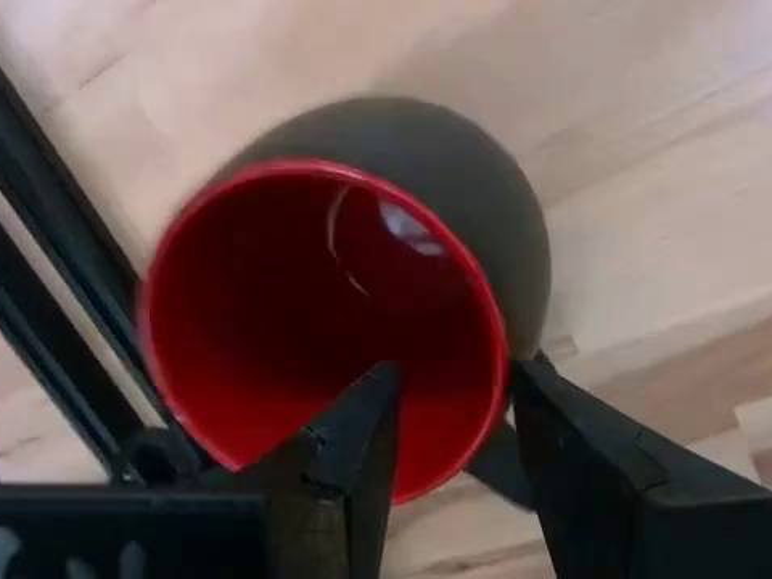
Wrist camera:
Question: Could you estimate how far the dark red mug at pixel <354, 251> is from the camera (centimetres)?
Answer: 19.9 cm.

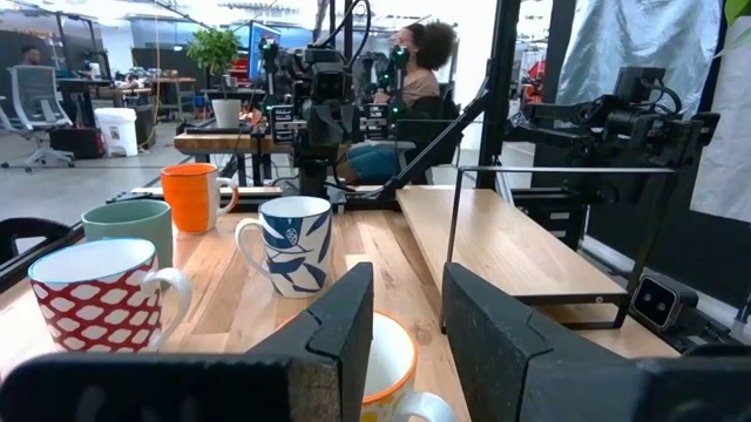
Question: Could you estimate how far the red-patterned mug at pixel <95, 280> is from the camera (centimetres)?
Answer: 27.3 cm.

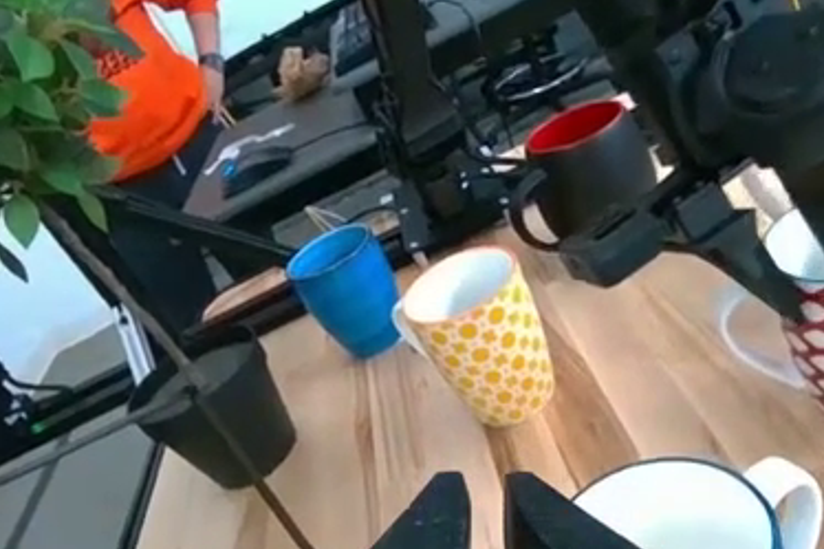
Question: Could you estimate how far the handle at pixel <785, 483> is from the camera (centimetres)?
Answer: 27.3 cm.

